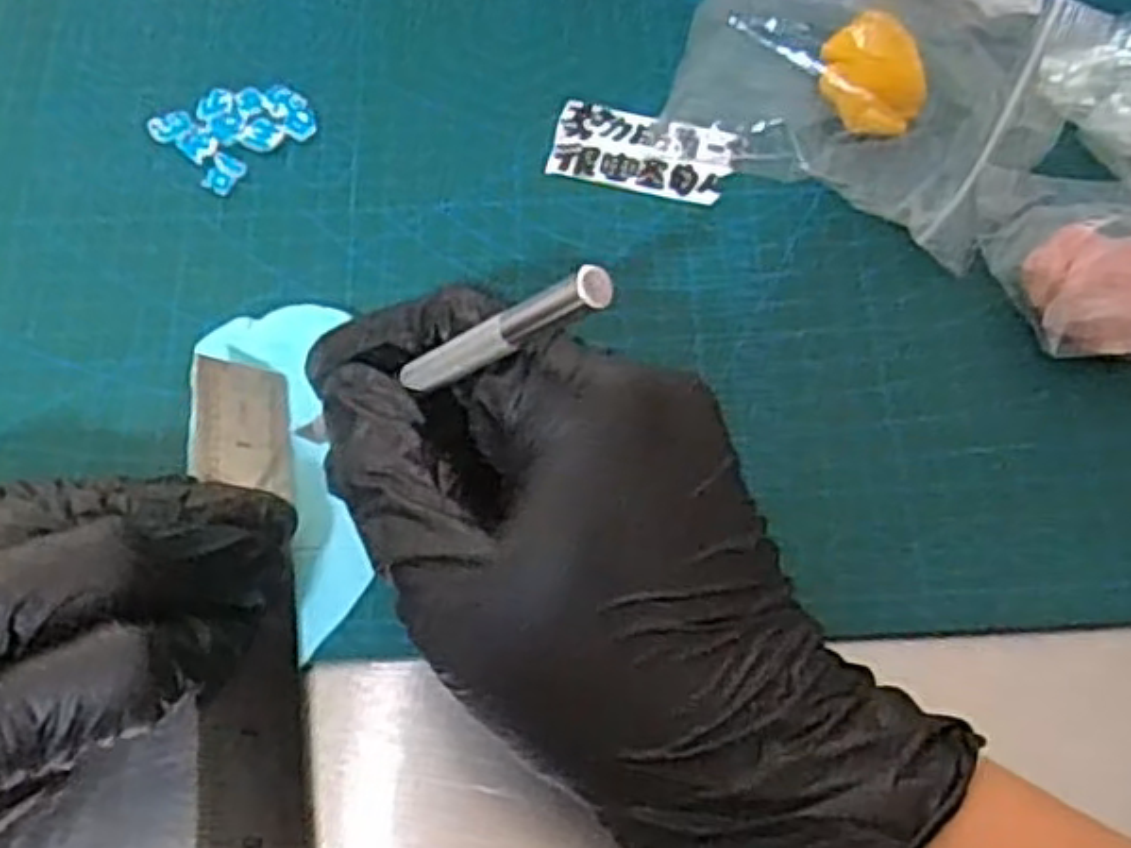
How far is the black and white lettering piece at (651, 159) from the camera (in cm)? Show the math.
Edges: (553, 136), (733, 172)
Actual span: about 5.7 cm
Apparent span = sqrt((733 - 553)^2 + (172 - 136)^2) = 184 px
Focal length: about 1140 px
Distance from the camera = focal length * actual span / apparent span = 1140 * 5.7 / 184 = 35.3 cm
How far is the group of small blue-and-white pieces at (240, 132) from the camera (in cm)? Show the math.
Edges: (146, 122), (317, 131)
Actual span: about 5.3 cm
Apparent span = sqrt((317 - 146)^2 + (131 - 122)^2) = 171 px
Distance from the camera = focal length * actual span / apparent span = 1140 * 5.3 / 171 = 35.3 cm
